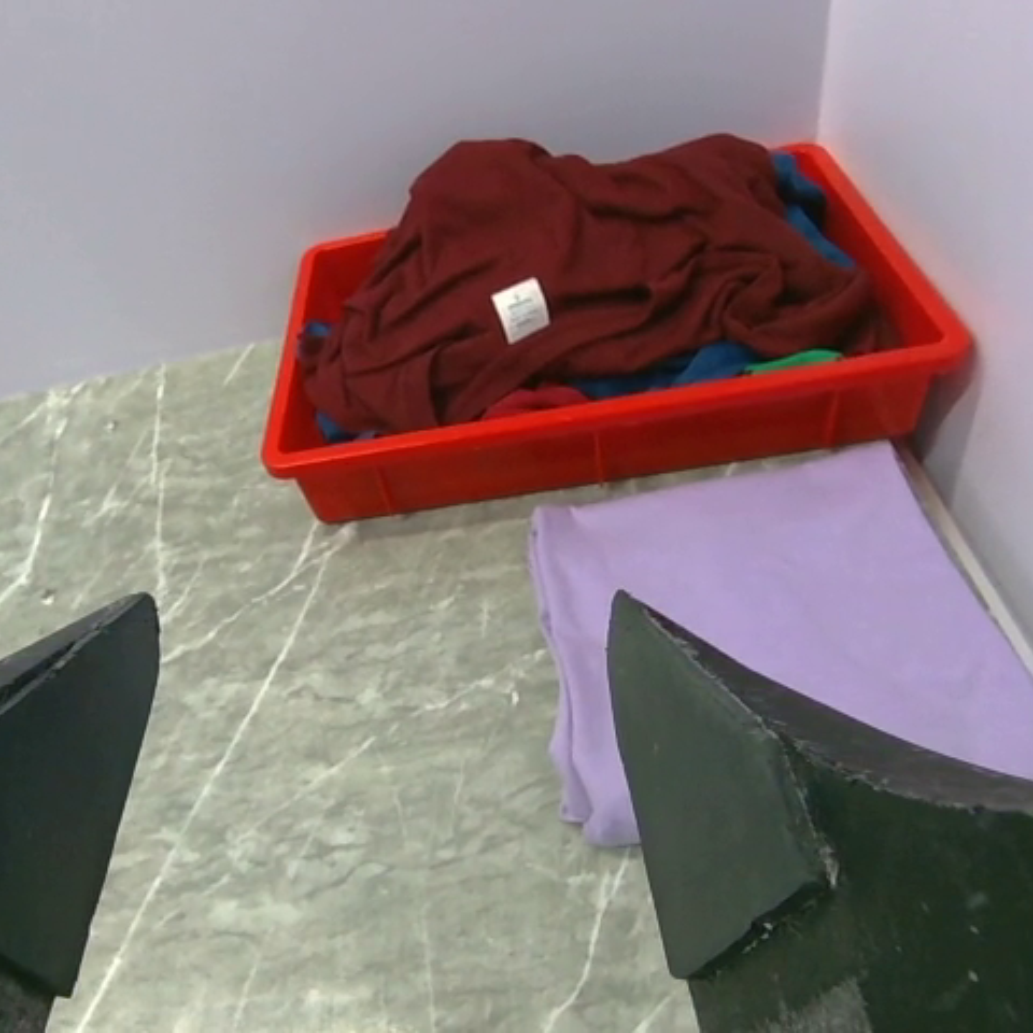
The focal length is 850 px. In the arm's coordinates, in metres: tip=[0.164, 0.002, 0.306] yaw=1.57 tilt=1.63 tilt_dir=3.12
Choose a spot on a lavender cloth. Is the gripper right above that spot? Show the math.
Lavender cloth: at (810, 569)
Spot straight below the gripper: (576, 1026)
Offset right in the picture ≈ 0.159 m
Offset up in the picture ≈ 0.210 m
Picture right, in the arm's axes = (cos(yaw), sin(yaw)) = (cos(1.57), sin(1.57)) = (0.001, 1.000)
Picture up, in the arm's axes = (-sin(yaw), cos(yaw)) = (-1.000, 0.001)
Move = offset right · picture right + offset up · picture up = 0.159 · (0.001, 1.000) + 0.210 · (-1.000, 0.001) = (-0.210, 0.159) m
Goal = tip + move = (0.164, 0.002) + (-0.210, 0.159) = (-0.046, 0.161) m
Length of the move = √((-0.210)² + 0.159²) = 0.263 m
Lined up (within 0.02 m)? 0.263 ≥ 0.02, so no
